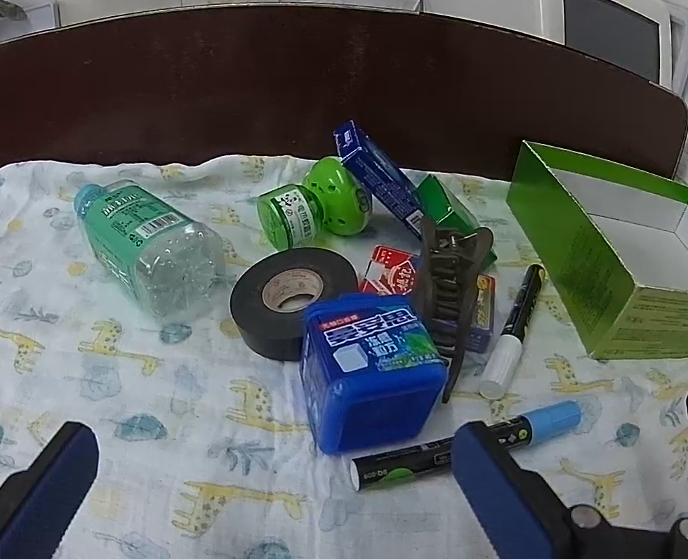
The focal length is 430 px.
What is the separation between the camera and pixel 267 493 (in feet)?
0.561

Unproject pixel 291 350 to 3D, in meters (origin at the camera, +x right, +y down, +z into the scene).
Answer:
(-0.028, 0.038, 0.226)

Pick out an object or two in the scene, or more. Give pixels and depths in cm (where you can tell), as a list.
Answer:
- dark brown board [280,83]: 33.3 cm
- clear bottle [147,248]
- giraffe-print cloth [140,512]: 15.3 cm

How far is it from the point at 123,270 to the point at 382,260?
0.540 ft

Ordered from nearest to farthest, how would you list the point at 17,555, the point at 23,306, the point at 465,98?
the point at 17,555
the point at 23,306
the point at 465,98

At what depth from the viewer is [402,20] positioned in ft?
1.007

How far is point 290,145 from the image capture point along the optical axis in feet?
1.206

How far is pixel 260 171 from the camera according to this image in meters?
0.374

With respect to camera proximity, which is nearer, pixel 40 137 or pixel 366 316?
pixel 366 316

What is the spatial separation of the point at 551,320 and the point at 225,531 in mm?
252

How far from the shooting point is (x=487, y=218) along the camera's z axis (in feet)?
1.258

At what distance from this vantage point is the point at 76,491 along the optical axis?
0.080m

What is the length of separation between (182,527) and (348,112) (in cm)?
33.1

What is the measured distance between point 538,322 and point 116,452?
27.7cm

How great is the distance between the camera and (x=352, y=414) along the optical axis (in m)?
0.169

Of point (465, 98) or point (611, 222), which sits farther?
point (611, 222)

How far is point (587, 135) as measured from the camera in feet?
1.237

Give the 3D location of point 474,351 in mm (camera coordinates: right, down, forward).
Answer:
(82, 43, 255)
